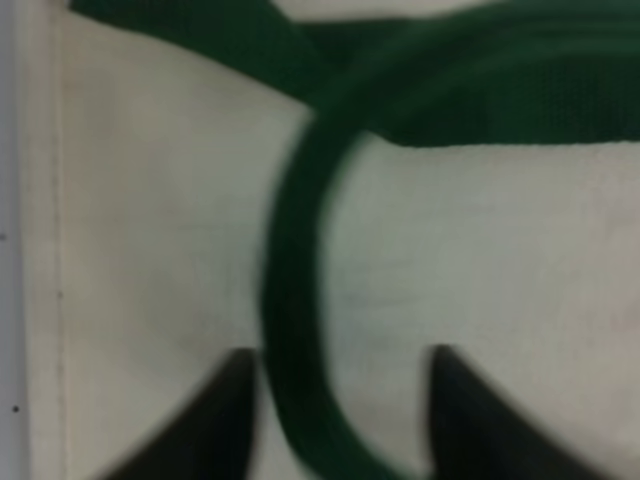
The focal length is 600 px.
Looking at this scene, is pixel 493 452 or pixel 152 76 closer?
pixel 493 452

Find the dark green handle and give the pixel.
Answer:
(295, 300)

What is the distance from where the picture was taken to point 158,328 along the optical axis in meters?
0.23

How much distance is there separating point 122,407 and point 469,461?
178mm

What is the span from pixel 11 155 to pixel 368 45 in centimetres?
14.3

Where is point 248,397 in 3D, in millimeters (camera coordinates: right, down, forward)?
(-13, 26, 103)

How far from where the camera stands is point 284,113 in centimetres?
23.8

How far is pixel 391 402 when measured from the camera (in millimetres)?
252

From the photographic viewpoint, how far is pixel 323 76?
23.6 cm

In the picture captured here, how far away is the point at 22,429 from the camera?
0.24m

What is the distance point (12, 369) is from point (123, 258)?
6.3 cm

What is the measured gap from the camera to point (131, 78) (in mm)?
227

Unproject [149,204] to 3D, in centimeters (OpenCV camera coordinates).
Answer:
(-6.7, -1.5, 23.1)

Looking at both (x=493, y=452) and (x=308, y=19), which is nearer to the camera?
(x=493, y=452)

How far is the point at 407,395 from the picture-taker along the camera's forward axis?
25.2cm

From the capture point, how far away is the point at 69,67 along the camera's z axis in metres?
0.22
